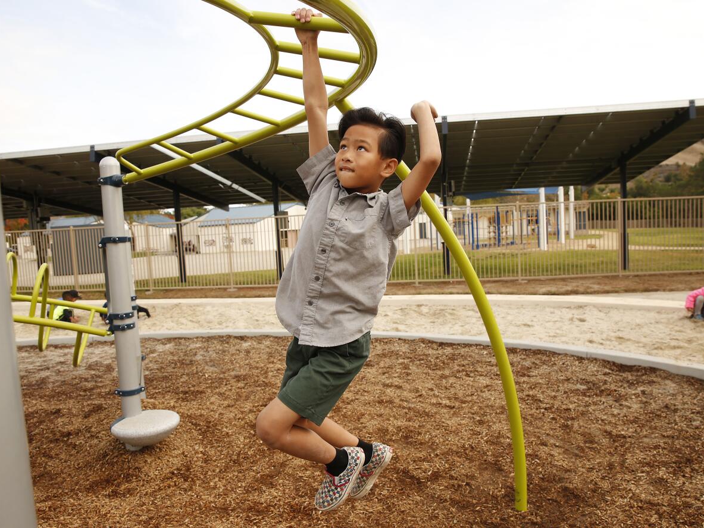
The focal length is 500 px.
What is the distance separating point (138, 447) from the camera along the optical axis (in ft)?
9.24

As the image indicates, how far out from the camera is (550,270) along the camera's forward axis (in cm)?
1142

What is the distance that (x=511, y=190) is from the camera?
66.0 feet

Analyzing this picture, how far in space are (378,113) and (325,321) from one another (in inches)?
28.4

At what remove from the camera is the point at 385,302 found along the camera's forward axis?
8171mm

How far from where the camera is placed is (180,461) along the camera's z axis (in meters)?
2.75

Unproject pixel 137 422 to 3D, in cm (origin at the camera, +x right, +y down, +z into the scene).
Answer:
(-119, 88, 279)

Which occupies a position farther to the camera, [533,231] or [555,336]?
[533,231]

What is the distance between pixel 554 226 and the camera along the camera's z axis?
11.2 m

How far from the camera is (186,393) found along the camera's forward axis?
12.9 ft

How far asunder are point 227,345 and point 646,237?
32.3 feet

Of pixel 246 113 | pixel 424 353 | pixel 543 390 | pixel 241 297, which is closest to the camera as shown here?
pixel 246 113

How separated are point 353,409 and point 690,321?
481 cm

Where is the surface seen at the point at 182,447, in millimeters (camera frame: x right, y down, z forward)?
(-974, 1056, 2900)

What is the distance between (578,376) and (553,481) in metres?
1.79

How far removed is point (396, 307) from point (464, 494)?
5.49 meters

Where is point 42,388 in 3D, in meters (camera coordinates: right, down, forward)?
(-2.63, 1.06, 4.28)

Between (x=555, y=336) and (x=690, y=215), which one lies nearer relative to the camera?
(x=555, y=336)

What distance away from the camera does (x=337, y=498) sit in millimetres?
1817

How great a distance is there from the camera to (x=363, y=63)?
180 centimetres

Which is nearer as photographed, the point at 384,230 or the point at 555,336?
the point at 384,230

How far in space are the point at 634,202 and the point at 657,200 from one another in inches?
17.2

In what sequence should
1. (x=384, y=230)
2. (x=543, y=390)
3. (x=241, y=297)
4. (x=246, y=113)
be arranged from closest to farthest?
1. (x=384, y=230)
2. (x=246, y=113)
3. (x=543, y=390)
4. (x=241, y=297)
